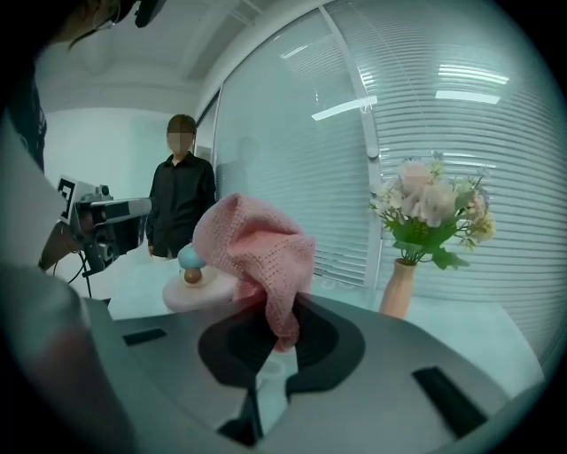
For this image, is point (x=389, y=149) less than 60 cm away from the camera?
Yes.
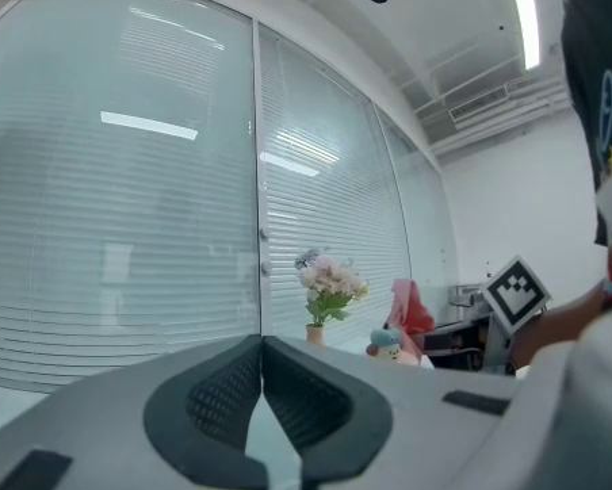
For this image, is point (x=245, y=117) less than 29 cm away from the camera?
No.
